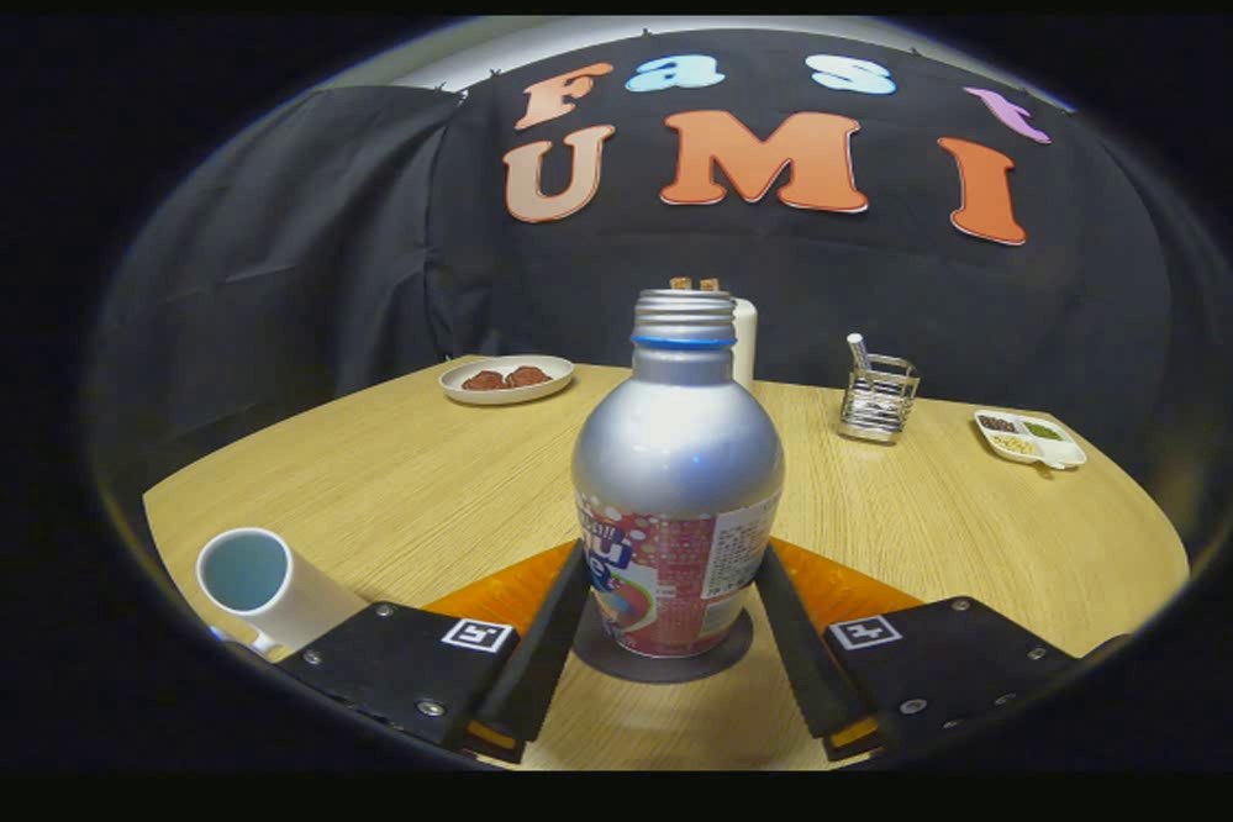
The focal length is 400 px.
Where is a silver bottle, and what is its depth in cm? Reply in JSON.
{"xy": [676, 480], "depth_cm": 10.0}
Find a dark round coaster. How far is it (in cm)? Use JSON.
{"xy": [663, 668], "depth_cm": 14.7}
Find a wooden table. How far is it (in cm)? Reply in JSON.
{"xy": [415, 480], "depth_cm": 32.1}
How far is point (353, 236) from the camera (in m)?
0.694
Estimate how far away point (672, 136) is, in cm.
60.5
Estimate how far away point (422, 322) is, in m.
0.899
